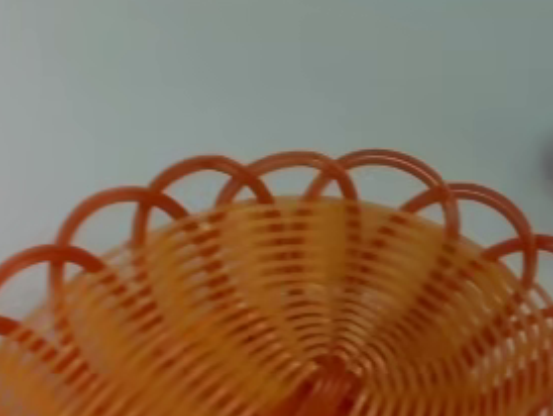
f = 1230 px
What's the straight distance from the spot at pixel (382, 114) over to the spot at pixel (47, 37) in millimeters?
about 132mm
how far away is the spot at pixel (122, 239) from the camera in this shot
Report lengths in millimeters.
about 356mm
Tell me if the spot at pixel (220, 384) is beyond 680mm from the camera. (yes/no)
no
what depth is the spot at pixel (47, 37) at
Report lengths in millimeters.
about 470mm
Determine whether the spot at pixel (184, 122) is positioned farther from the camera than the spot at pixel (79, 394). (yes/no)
yes
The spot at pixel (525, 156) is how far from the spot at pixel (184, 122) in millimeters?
about 121mm
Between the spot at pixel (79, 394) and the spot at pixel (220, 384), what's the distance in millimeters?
about 36mm
